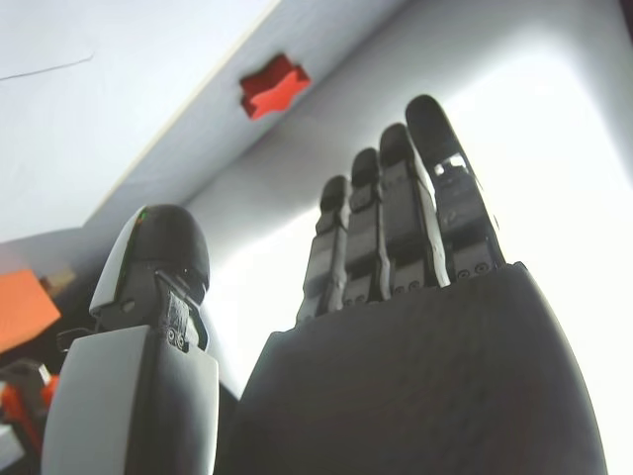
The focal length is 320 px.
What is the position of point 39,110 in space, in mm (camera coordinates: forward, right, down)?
(143, -135, -64)

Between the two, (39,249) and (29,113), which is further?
(39,249)

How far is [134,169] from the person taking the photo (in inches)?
9.85

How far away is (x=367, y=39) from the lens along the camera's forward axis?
0.944 ft

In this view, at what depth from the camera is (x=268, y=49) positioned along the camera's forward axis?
0.21 m

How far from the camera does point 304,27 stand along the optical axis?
21.5 cm

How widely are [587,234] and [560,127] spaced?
0.10 m

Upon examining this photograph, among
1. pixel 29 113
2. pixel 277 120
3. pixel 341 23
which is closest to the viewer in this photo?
pixel 29 113

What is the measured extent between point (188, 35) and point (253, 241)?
0.27 m

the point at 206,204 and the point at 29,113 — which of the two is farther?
the point at 206,204

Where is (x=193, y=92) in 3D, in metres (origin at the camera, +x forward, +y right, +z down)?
(0.204, -0.091, -0.101)

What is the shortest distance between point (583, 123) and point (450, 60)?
4.79 inches

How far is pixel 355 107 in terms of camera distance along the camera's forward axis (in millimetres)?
313

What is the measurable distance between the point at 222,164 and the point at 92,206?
5.39 inches

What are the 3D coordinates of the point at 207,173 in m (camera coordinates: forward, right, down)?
(0.362, -0.146, -0.088)

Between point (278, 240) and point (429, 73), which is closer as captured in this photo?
point (429, 73)

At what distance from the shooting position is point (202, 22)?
15.4cm

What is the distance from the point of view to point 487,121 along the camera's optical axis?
0.29m

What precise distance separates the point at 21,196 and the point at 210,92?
0.13 m

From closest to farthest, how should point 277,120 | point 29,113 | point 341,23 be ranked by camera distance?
point 29,113, point 341,23, point 277,120

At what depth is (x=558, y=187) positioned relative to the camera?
289 mm

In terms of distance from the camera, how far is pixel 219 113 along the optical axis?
252 millimetres

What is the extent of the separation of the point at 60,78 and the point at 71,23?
0.03 meters
